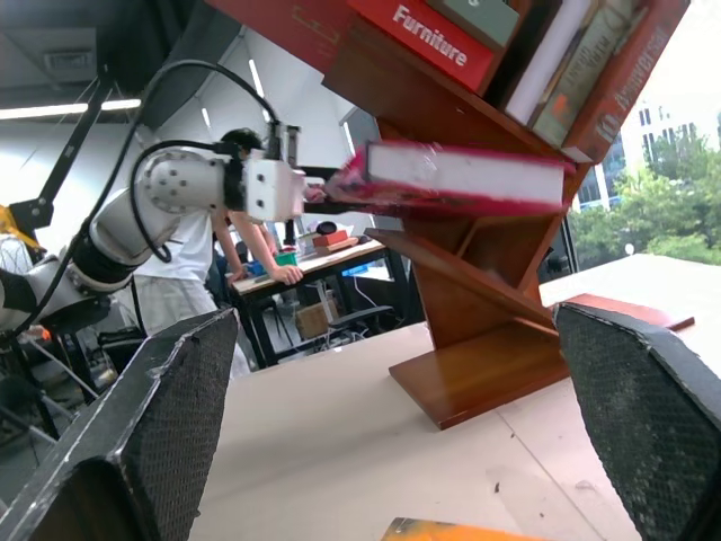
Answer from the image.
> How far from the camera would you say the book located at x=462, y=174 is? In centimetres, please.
30.9
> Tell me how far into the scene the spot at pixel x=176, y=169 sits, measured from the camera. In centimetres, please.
38.1
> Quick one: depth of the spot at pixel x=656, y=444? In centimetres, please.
6.7
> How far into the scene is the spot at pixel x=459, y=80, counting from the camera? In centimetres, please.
36.2
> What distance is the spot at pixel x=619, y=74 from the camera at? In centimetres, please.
35.9
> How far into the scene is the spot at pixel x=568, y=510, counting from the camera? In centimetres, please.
27.0
